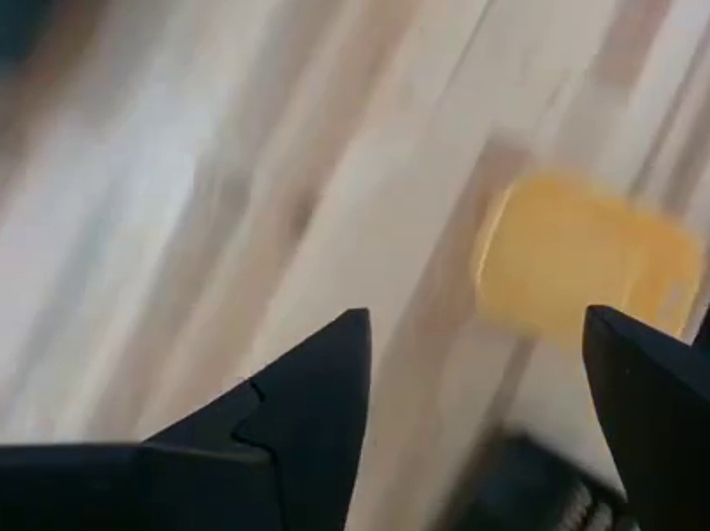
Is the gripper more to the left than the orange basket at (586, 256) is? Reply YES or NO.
YES

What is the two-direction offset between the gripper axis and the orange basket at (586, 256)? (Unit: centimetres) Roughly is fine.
12 right / 11 down

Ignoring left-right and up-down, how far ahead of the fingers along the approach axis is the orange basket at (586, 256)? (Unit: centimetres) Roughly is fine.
32

